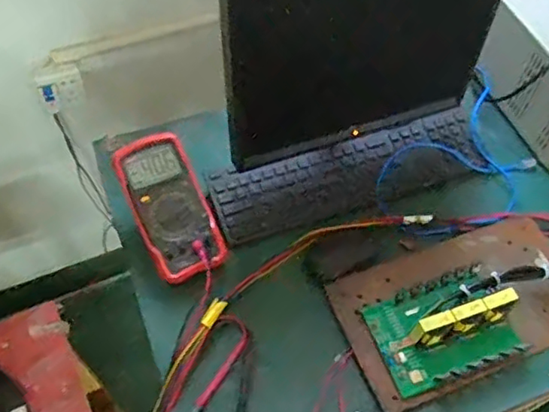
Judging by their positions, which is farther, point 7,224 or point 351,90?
point 7,224

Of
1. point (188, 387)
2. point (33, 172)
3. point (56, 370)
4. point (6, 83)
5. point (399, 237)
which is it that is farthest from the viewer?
point (33, 172)

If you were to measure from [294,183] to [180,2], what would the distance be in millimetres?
645

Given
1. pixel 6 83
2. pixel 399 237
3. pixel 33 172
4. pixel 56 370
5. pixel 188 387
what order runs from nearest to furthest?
pixel 188 387, pixel 399 237, pixel 56 370, pixel 6 83, pixel 33 172

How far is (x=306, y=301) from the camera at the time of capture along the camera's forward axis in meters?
0.779

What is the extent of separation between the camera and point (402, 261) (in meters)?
0.819

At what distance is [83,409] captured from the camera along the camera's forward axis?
0.930m

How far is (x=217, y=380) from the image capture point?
2.372ft

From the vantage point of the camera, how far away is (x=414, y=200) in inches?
35.95

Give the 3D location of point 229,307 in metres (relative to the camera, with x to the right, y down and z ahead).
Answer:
(-0.060, 0.135, 0.773)

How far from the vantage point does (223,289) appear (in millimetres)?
815

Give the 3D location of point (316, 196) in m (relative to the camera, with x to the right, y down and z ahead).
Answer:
(0.066, -0.015, 0.896)

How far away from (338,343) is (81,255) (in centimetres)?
95.9

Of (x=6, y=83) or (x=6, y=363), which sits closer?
(x=6, y=363)

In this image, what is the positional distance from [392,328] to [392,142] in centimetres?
30.6

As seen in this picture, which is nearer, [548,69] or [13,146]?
[548,69]

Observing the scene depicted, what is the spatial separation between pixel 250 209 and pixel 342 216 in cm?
14.8

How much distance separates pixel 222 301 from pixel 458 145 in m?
0.447

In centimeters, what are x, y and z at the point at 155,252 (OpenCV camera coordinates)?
(-15.9, 6.2, 77.3)

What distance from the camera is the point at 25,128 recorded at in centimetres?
125.9

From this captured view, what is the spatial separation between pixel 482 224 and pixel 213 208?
1.327 ft

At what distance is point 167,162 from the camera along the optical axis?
2.624 feet

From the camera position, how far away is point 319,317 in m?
0.772
